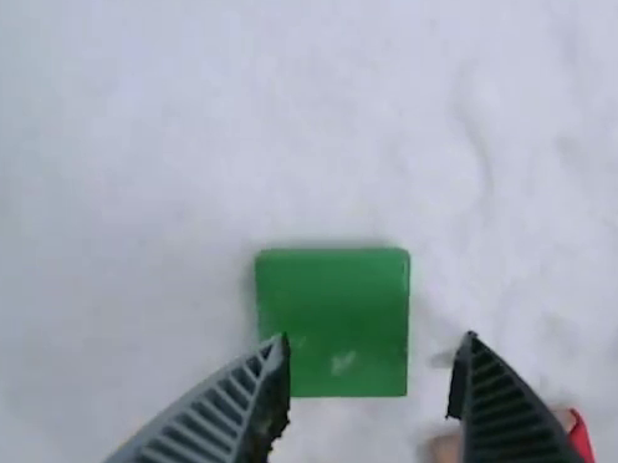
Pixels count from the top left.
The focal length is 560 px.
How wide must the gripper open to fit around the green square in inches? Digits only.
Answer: 1.4
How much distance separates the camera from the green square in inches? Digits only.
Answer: 5.3
